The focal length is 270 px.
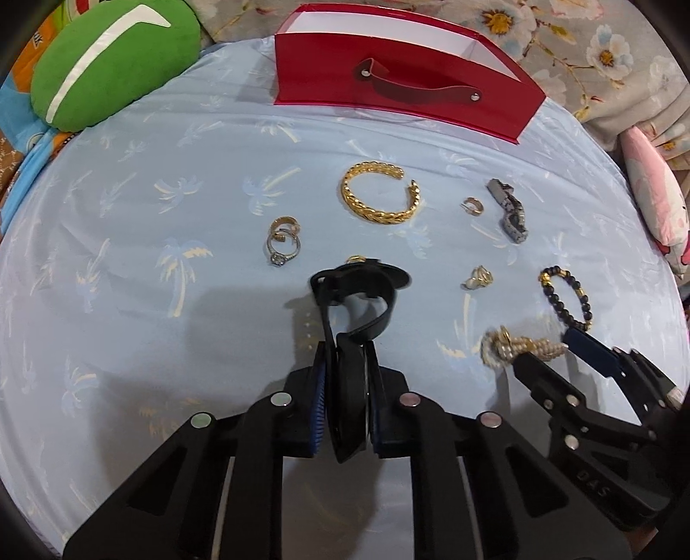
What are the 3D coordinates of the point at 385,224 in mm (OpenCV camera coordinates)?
(27, -38, 177)

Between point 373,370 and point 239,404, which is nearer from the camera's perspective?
point 373,370

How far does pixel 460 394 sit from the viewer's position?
128mm

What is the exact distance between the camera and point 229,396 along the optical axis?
116 mm

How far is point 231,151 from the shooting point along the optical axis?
0.657 ft

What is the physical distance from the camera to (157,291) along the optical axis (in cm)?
13.5

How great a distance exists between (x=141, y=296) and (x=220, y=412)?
0.090m

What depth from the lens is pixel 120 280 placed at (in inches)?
5.27

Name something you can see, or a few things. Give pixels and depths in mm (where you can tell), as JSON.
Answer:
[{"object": "black smartwatch", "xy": [357, 297]}, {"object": "green cushion", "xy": [108, 60]}, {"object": "pink pillow", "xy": [655, 194]}, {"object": "red box", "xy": [405, 94], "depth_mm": 214}, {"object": "gold cuff", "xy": [380, 196], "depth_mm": 189}]

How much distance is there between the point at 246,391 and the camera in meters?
0.118

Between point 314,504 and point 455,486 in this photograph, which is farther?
point 314,504

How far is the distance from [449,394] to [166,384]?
15.5 cm

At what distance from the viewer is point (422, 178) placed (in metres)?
0.206

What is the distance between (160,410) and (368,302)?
0.134 metres

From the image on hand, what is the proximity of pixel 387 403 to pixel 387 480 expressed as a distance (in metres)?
0.066

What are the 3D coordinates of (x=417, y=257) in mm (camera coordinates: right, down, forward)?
(47, -15, 167)

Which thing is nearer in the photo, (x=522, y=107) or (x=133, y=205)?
(x=133, y=205)

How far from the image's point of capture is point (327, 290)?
0.127m
